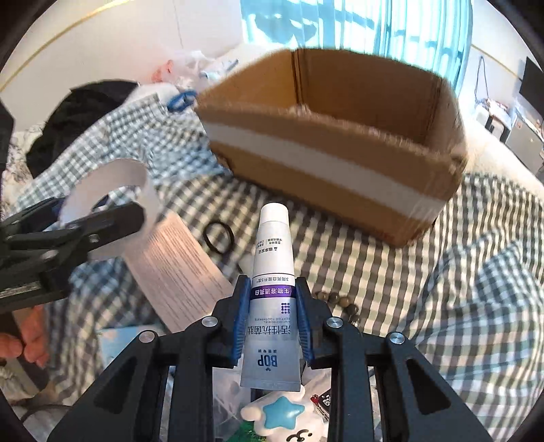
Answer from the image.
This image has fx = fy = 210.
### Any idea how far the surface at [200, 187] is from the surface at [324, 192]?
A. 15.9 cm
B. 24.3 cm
A. 15.9 cm

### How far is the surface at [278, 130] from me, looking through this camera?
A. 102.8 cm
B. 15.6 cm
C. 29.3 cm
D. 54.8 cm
B. 15.6 cm

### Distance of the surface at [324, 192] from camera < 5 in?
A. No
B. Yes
A. No

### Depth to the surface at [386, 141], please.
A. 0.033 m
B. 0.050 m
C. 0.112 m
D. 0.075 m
C. 0.112 m

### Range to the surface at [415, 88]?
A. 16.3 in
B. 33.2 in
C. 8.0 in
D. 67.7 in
C. 8.0 in

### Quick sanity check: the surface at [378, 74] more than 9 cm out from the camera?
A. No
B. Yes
B. Yes

